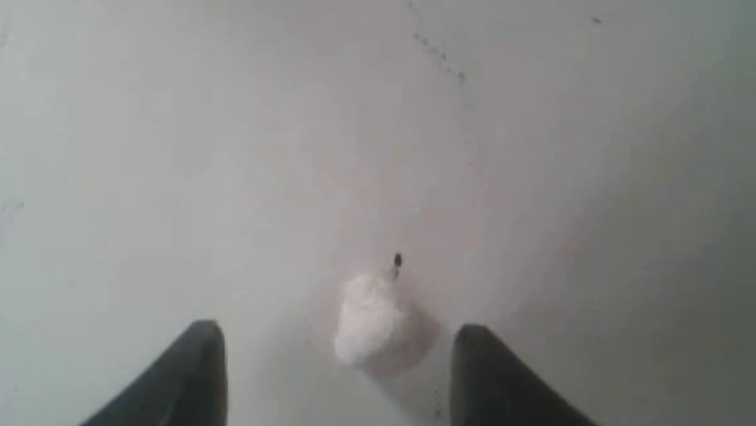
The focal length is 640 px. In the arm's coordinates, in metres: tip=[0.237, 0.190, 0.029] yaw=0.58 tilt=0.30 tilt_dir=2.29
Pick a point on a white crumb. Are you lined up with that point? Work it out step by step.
White crumb: at (374, 324)
Where the gripper would land: (336, 342)
Offset right in the image: about 0.008 m
Offset up in the image: about 0.004 m
Image right, in the arm's axes = (cos(yaw), sin(yaw)) = (cos(0.58), sin(0.58)) = (0.836, 0.548)
Image up, in the arm's axes = (-sin(yaw), cos(yaw)) = (-0.548, 0.836)
Move = offset right * image right + offset up * image up = 0.008 * (0.836, 0.548) + 0.004 * (-0.548, 0.836) = (0.004, 0.008) m
Goal = tip + move = (0.237, 0.190) + (0.004, 0.008) = (0.241, 0.198) m
Distance to move = sqrt(0.004^2 + 0.008^2) = 0.009 m
Lined up (within 0.02 m)? 0.009 < 0.02, so yes
